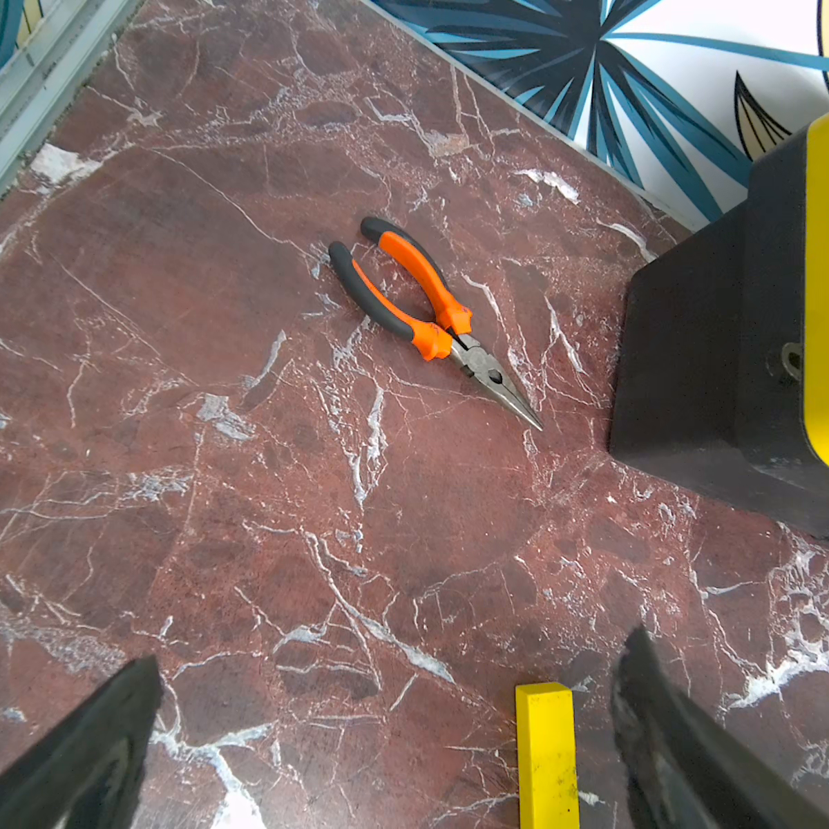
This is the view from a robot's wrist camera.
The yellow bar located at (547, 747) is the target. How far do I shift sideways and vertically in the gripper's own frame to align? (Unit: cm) The sideways and vertical offset from the gripper's axis to the yellow bar located at (547, 747) is 9.1 cm to the right and 18.3 cm down.
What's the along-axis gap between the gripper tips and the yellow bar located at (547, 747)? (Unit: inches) Along the tool axis, the yellow bar located at (547, 747) sits beyond the tool tip by 3.5 in.
